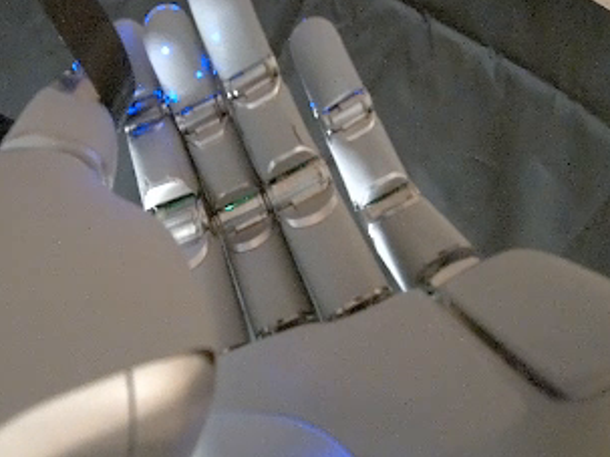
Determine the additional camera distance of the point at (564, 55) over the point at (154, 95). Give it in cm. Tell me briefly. 40.8 cm.
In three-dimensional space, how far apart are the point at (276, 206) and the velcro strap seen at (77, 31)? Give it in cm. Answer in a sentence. The distance is about 6.0 cm.
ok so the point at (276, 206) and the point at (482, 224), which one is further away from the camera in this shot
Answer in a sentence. The point at (482, 224) is deeper.
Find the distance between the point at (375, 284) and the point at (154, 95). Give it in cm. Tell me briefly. Estimated: 7.2 cm.
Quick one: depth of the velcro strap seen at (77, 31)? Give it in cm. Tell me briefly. 9.6 cm or so.
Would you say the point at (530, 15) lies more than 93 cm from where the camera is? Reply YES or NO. NO
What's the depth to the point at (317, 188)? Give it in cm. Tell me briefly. Around 11.2 cm.
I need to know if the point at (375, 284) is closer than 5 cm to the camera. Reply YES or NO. NO
